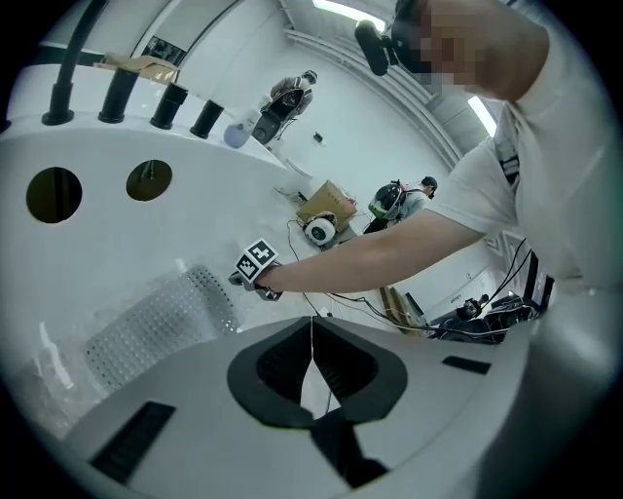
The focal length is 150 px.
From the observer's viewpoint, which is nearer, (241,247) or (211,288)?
(211,288)

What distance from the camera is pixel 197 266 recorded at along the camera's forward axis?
60.0cm

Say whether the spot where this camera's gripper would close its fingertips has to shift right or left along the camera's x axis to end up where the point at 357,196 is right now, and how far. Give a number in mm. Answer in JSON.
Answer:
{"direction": "right", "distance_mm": 845}

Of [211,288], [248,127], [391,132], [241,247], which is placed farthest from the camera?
[391,132]

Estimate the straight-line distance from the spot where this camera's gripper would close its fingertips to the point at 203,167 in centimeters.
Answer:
42.9

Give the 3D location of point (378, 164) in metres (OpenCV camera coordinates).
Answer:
(1.181, -1.469, 2.229)

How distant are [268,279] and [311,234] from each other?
139.0 centimetres

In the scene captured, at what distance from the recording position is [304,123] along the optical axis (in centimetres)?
223.2

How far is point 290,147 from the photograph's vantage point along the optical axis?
2.438 meters

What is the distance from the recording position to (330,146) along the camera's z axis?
2.304 m

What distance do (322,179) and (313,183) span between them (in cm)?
17.7

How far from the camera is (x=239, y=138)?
12.55 inches

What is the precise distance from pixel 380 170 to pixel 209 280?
9.221ft

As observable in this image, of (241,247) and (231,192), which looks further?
(241,247)

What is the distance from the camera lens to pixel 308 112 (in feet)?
7.045

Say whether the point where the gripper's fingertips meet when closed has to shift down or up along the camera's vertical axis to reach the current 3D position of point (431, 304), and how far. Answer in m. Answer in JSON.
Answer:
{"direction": "down", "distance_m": 1.324}

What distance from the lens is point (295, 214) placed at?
79.13 inches

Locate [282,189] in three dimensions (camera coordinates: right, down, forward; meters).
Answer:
(-0.426, -0.912, 2.168)

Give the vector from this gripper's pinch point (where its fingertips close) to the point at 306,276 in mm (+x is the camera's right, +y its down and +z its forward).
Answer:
(-17, 6, 199)

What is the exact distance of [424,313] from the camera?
2.863 meters

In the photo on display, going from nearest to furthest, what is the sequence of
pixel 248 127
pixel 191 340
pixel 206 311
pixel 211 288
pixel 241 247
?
pixel 248 127 → pixel 191 340 → pixel 206 311 → pixel 211 288 → pixel 241 247

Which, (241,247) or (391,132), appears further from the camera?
(391,132)

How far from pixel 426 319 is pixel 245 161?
4.239 meters

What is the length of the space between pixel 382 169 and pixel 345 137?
0.851 meters

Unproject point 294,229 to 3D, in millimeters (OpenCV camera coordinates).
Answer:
(-184, -220, 1689)

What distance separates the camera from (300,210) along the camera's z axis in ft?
6.614

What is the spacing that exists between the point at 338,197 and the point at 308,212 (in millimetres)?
460
